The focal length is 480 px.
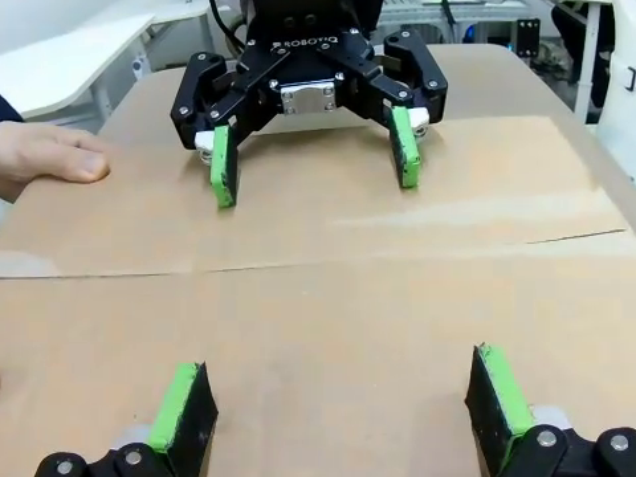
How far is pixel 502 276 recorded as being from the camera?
0.610 ft

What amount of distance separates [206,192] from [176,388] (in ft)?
0.466

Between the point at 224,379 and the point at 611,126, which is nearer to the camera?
the point at 224,379

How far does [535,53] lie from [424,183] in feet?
5.360

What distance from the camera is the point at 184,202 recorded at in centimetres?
24.8

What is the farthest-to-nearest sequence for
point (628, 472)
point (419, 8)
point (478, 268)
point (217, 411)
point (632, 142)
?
1. point (419, 8)
2. point (632, 142)
3. point (478, 268)
4. point (217, 411)
5. point (628, 472)

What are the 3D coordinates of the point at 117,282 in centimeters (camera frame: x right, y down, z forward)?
(-9.0, 2.0, 20.3)

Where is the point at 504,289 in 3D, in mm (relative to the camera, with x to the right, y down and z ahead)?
(74, 20, 181)

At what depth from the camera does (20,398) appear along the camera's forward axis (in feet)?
0.512

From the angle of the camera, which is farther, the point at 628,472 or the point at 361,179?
the point at 361,179

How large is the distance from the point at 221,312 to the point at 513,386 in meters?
0.113

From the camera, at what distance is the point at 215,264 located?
0.683ft

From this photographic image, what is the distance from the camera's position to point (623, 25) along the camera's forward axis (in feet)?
1.705

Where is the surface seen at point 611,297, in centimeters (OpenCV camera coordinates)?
(11.9, 2.5, 17.0)

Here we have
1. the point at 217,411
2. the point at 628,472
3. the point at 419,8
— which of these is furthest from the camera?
the point at 419,8

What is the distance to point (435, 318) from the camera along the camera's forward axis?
0.174 m

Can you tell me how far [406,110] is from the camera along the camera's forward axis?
0.237 m

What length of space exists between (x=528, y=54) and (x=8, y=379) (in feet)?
5.914

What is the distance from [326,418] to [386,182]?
0.440 feet

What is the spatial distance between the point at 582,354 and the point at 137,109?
608 millimetres

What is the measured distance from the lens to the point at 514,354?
157mm

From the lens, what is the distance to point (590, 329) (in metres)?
0.160
